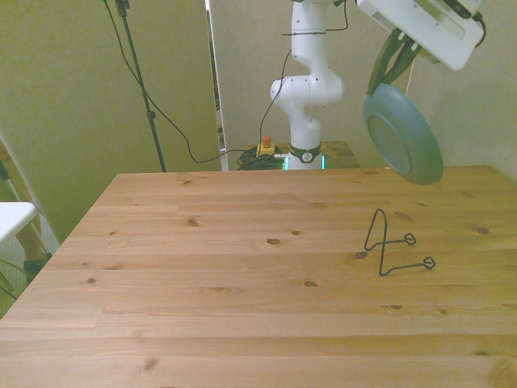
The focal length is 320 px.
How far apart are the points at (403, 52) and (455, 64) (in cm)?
8.5
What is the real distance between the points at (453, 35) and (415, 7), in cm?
7.5
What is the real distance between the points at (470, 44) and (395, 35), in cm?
12.1
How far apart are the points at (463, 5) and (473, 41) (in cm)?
5.6
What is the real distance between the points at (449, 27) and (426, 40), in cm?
4.1
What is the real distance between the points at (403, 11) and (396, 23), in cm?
1.8
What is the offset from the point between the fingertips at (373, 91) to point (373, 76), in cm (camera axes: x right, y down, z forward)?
-0.1, -2.4, -0.1
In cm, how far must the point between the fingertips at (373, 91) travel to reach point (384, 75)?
2.8
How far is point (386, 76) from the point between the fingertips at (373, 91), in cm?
3.0
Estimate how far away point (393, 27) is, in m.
0.51
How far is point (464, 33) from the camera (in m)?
0.49
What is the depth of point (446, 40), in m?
0.49
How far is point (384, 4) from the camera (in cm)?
47.0
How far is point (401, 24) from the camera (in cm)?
47.9
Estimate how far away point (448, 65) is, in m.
0.50
